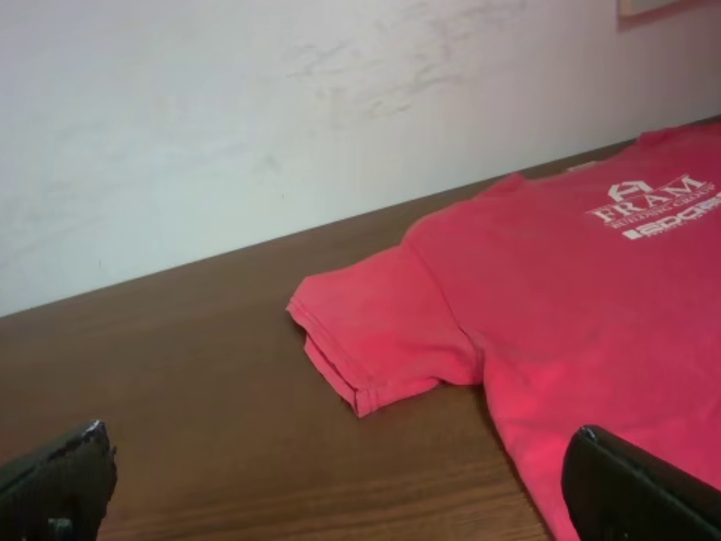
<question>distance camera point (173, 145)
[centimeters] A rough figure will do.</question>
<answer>57 centimeters from the camera.</answer>
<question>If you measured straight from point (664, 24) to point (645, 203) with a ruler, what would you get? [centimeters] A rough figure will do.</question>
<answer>~24 centimeters</answer>
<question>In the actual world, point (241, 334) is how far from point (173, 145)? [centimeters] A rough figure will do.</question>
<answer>Around 26 centimeters.</answer>
